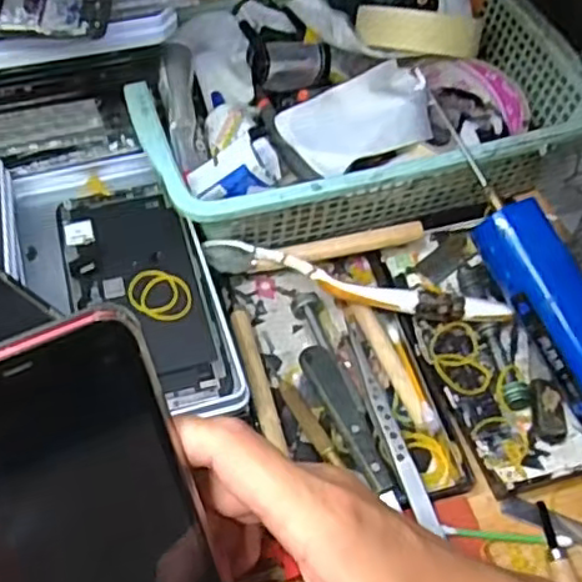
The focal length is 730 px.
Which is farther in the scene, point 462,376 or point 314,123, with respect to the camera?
point 314,123

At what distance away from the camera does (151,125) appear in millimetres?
427

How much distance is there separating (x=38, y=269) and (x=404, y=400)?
0.22 m

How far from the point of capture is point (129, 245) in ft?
1.38

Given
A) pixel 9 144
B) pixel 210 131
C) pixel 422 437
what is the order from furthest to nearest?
pixel 210 131, pixel 9 144, pixel 422 437

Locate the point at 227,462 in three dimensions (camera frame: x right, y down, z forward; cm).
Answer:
(-2.1, 5.8, 24.5)

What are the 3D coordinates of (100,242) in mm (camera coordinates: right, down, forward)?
(-110, -28, 421)

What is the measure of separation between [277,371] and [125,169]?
15.9cm

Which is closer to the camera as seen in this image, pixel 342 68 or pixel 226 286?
pixel 226 286

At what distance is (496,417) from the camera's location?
392 mm

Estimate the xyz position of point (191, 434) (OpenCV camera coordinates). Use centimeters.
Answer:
(-3.4, 4.9, 24.8)

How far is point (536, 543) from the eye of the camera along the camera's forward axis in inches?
13.90

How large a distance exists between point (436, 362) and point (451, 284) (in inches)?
2.50

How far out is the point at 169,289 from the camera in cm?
40.4

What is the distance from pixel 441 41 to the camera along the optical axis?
467mm

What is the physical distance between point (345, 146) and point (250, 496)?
0.829 ft

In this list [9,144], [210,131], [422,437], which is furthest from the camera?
[210,131]

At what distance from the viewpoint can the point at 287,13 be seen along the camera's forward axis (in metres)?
0.50

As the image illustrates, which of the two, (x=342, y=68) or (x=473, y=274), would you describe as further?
(x=342, y=68)

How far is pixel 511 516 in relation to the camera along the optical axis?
364 mm

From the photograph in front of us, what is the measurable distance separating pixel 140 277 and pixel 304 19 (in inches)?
8.30

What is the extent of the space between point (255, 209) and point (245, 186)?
0.90 inches

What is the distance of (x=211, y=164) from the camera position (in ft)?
1.40
